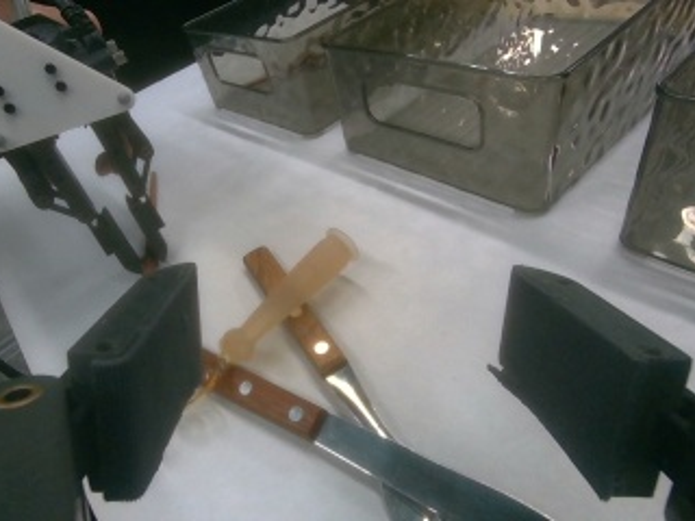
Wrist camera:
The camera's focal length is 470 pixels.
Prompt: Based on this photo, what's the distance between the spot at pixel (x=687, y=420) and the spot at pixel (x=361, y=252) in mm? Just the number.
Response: 197

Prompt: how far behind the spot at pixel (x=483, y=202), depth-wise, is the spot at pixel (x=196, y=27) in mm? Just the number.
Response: 133

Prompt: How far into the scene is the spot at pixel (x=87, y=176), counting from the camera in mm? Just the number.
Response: 391

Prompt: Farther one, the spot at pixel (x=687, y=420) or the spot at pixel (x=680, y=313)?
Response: spot at pixel (x=680, y=313)

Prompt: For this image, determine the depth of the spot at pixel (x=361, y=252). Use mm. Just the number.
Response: 261

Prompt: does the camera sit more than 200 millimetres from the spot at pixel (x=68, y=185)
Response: Yes.

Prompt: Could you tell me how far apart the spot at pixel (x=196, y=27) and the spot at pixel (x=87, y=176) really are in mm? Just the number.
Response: 163

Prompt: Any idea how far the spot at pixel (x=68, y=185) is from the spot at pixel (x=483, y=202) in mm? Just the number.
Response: 230

